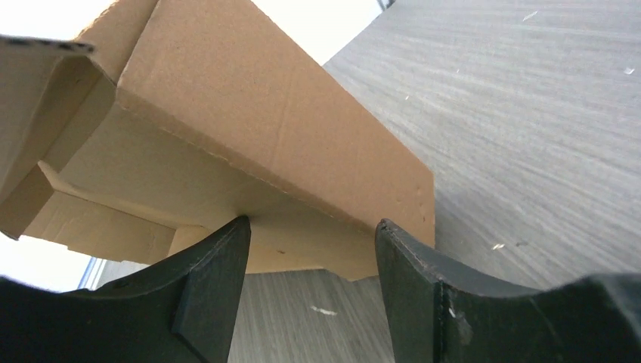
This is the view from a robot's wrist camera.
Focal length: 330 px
What's the range from the camera to pixel (91, 54)? In centimetres, please.

7.7 cm.

How much distance separates the camera from pixel (347, 298)? In centimetres, please.

22.9 cm.

How far off is pixel (226, 44) from whoever took this picture? In centimetres, please.

11.0 cm.

What's the distance to pixel (223, 172) from the camera position? In centimetres, please.

10.9 cm.

How much distance lies between pixel (347, 298) and pixel (376, 34), point to point? In centimetres, please.

43.4 cm.

In this image, which is closer: pixel (376, 34) or pixel (418, 125)?

Pixel (418, 125).

If I'm looking through this camera, how far away is pixel (480, 221)? In centimetres, please.

20.5 cm.

